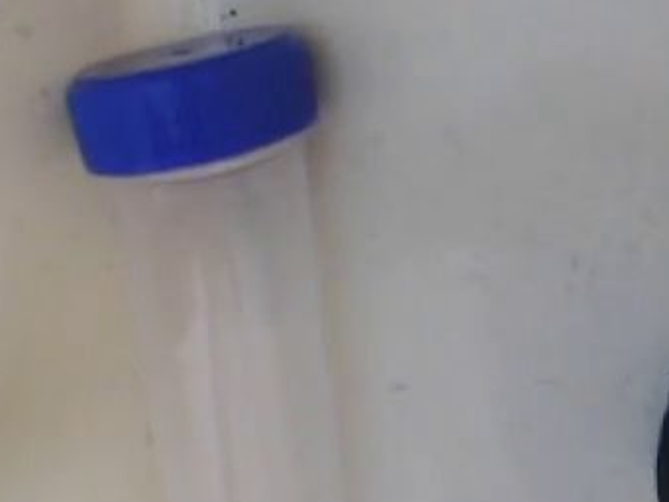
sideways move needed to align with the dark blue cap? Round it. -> Left 0.01 meters
